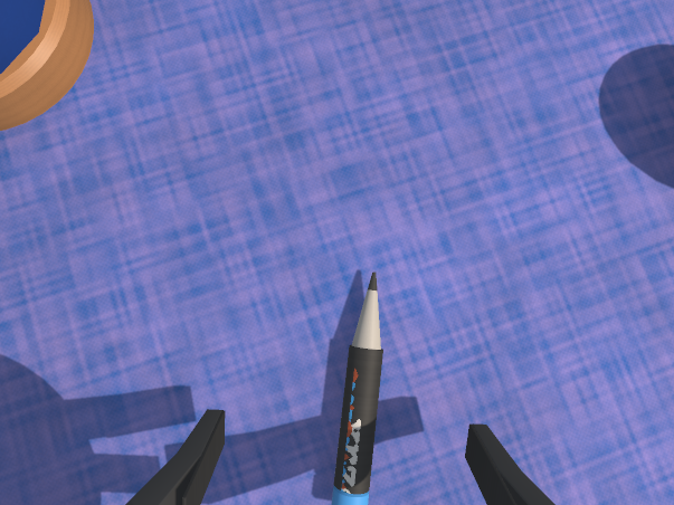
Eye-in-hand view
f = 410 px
Operator: Is pixel column 340, row 451 more distant from the camera than 7in? (Y/N)
Robot: N
Operator: Is the marker at pixel column 359, row 412 more distant from the camera than 2in? (Y/N)
Robot: Y
Operator: Is pixel column 461, row 120 more distant from the camera than 5in? (Y/N)
Robot: Y
Operator: Is pixel column 557, row 178 more distant from the camera than 10in? (Y/N)
Robot: N
Operator: Is pixel column 59, row 264 more distant from the camera than 3in? (Y/N)
Robot: Y
